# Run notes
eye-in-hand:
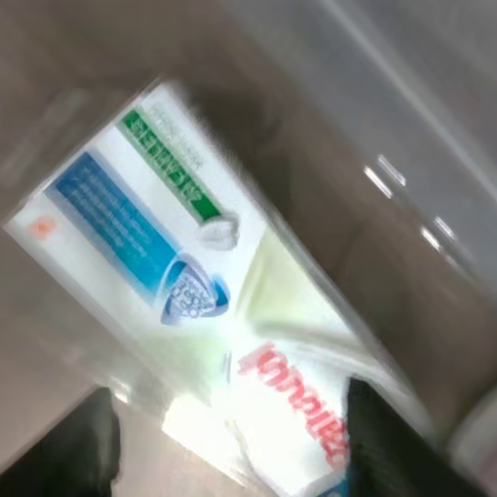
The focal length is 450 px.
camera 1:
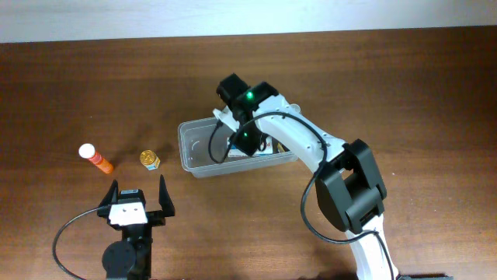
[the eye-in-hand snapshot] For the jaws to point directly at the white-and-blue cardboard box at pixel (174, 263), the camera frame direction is up.
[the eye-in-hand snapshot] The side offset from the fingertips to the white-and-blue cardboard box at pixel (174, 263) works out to 0.9cm left.
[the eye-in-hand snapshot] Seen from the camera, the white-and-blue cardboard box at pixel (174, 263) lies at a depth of 11.1cm.
